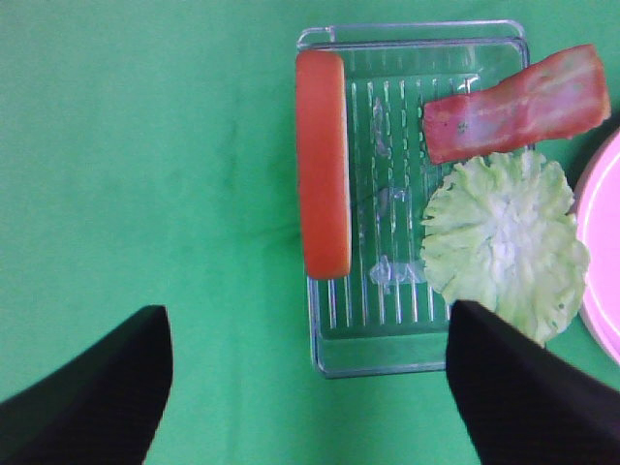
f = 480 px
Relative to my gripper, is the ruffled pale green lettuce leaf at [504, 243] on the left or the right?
Right, I think.
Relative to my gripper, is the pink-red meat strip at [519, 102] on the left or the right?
Right, I think.
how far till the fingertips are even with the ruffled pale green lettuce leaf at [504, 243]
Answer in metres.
Around 0.170m to go.
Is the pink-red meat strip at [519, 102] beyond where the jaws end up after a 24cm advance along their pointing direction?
No
